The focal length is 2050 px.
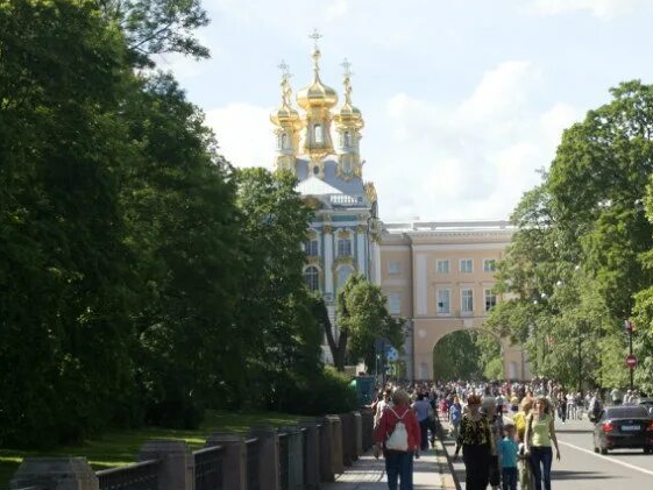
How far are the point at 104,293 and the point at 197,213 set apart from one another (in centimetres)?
1845

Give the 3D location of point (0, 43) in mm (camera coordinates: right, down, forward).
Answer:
(-6099, -3777, 38951)

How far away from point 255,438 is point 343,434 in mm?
23607

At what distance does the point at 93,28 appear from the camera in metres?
42.7

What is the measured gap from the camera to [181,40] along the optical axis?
6498 centimetres

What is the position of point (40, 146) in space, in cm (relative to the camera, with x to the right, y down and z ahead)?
(-534, -185, 3874)

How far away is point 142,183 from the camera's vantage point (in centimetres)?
5647

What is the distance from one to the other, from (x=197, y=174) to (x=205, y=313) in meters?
4.30

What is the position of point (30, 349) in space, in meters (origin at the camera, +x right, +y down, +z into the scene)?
(-5.04, 1.79, 35.44)

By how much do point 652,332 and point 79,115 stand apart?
1601 inches

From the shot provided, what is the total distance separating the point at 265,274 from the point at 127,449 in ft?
82.4

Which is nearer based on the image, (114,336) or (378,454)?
(114,336)

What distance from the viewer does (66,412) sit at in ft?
135

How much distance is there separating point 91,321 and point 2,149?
9547 millimetres

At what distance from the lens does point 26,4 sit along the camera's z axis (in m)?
40.4

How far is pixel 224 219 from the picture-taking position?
60655mm

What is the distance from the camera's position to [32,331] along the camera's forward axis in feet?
115

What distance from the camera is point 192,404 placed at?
69124mm

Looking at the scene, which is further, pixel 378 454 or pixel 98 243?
pixel 378 454

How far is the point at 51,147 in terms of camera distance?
39511mm
